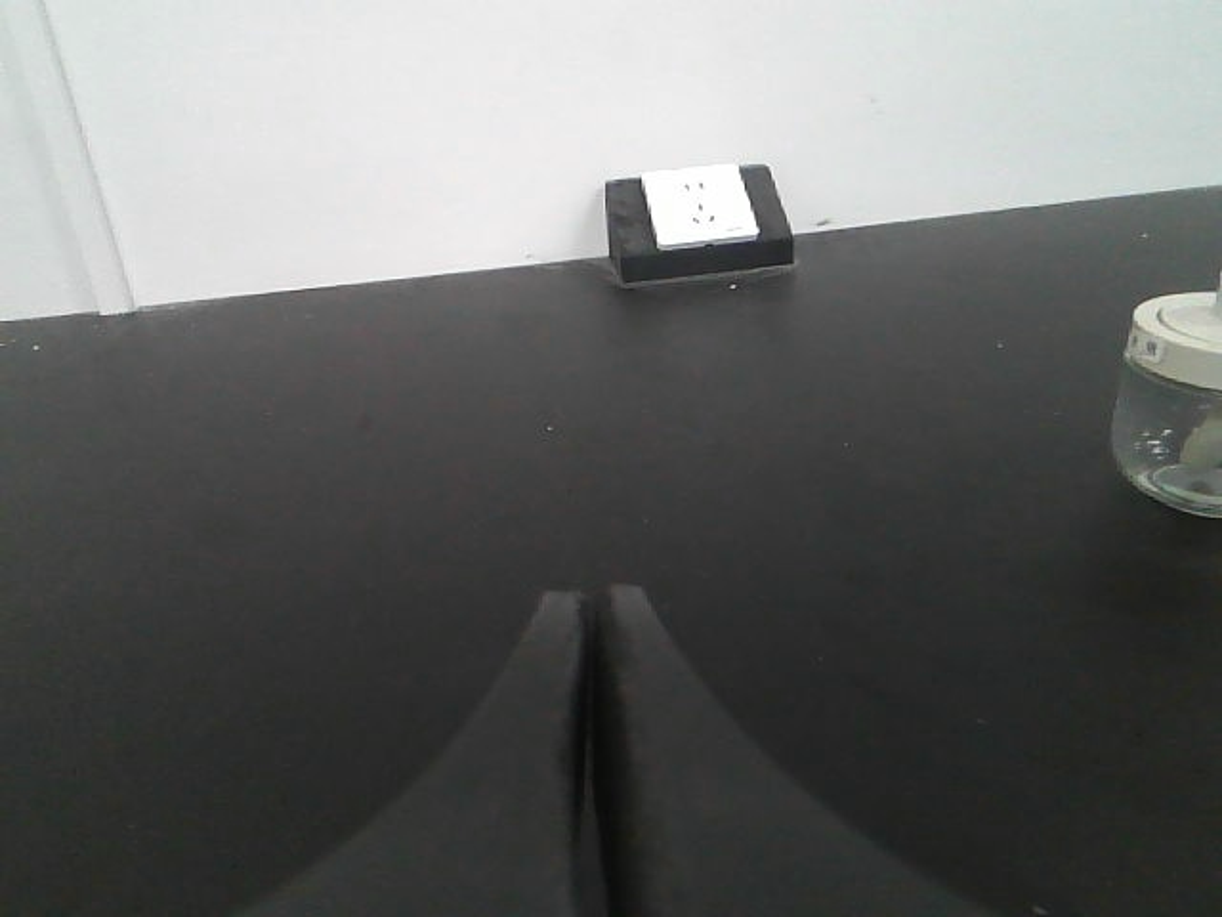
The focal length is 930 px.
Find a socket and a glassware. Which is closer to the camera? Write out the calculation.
Socket: pixel (701, 218), depth ≈ 78.7 cm
Glassware: pixel (1179, 402), depth ≈ 38.6 cm
Comparison: 38.6 < 78.7
Answer: glassware
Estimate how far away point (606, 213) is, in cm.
81.7
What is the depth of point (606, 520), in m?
0.45
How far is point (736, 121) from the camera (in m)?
0.82
